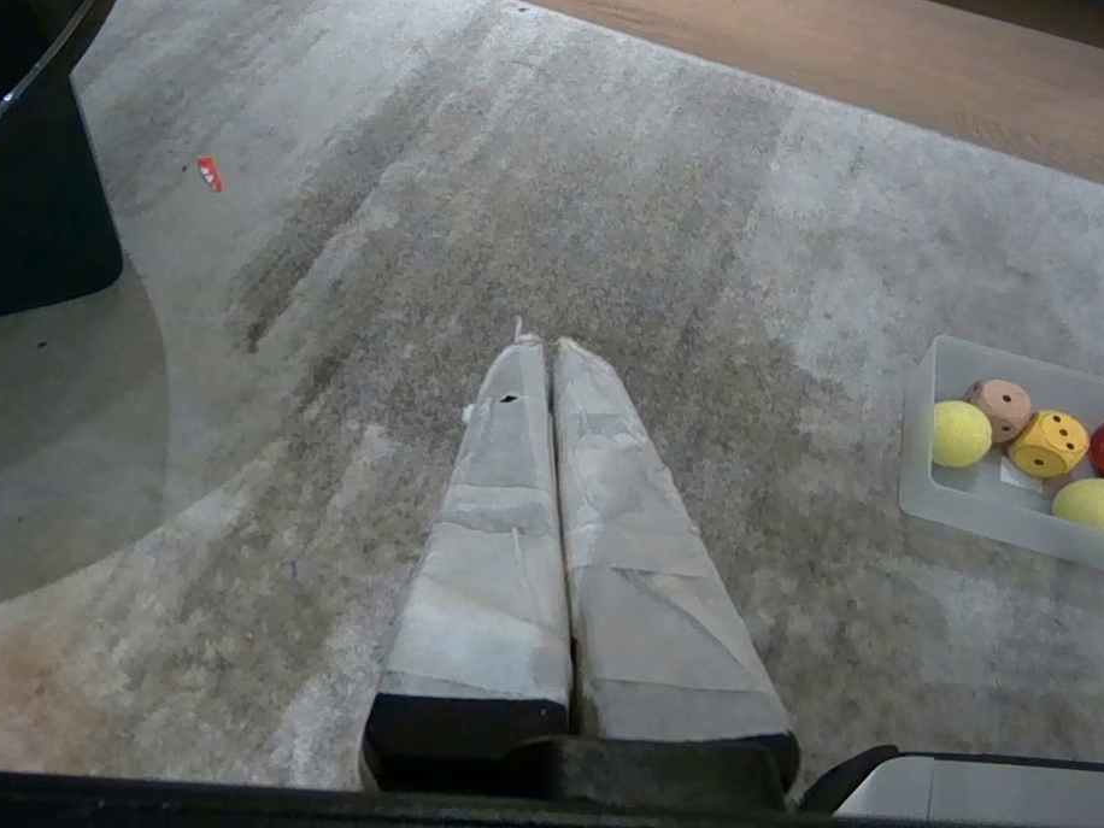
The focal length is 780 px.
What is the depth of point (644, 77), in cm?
107.6
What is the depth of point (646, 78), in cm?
107.3
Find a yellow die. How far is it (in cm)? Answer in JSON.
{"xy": [1049, 442], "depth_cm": 73.2}
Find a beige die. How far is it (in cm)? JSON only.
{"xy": [1000, 407], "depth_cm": 75.0}
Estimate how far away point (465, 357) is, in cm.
83.4
